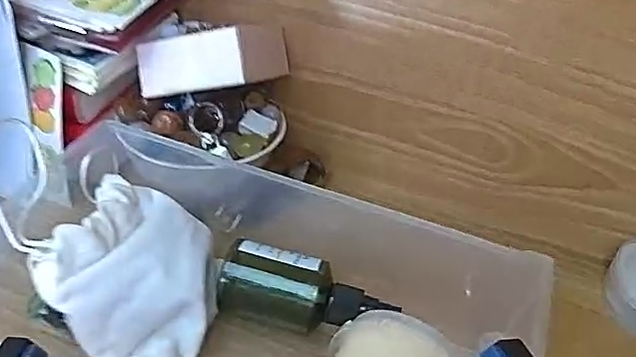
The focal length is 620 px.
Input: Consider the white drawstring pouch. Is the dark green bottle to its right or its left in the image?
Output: Right
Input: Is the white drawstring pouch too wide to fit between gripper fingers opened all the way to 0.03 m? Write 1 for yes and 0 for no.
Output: 1
